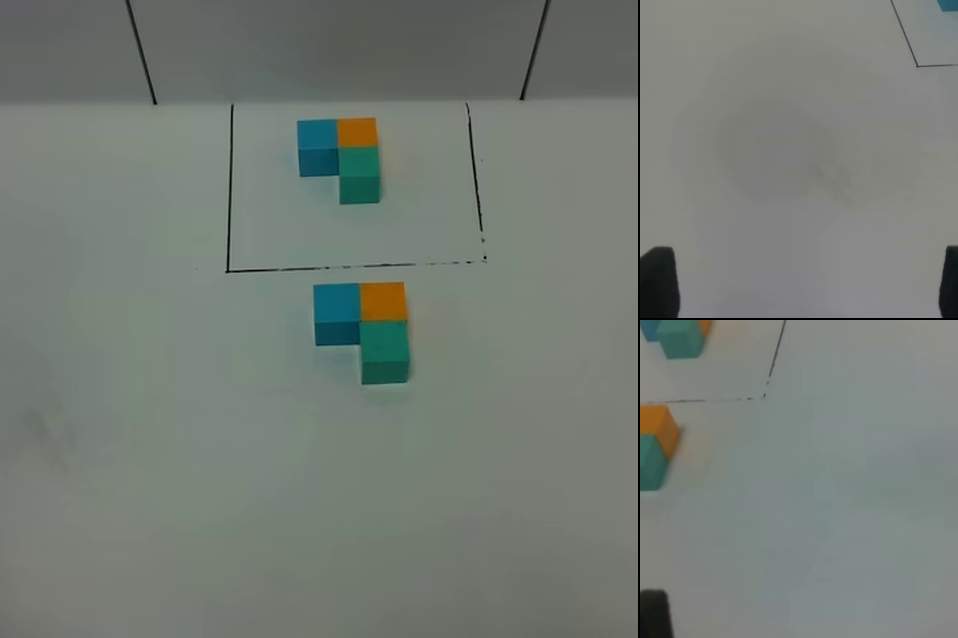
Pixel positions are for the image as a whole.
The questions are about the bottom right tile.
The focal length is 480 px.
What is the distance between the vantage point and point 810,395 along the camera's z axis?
1.779ft

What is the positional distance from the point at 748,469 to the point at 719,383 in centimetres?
14.5

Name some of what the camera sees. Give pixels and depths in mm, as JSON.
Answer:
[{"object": "template", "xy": [674, 323], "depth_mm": 595}]

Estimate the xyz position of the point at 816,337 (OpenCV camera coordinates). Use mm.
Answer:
(22, -176, 610)

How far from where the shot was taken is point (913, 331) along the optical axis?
0.59 metres

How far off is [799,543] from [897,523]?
88 mm

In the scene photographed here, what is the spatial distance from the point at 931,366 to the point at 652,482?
1.067 ft

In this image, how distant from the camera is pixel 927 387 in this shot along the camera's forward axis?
0.53 meters

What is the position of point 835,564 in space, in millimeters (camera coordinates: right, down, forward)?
(30, 71, 402)

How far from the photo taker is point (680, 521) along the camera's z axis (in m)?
0.45

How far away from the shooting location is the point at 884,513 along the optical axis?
42.8 centimetres

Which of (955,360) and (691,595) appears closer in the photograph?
(691,595)

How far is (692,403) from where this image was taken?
0.56m

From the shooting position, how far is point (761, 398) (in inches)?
21.66

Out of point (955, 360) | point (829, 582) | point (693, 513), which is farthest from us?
point (955, 360)

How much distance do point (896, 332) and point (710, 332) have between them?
0.788ft

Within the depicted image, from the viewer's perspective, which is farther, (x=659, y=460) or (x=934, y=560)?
(x=659, y=460)

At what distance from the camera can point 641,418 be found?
49.2 cm
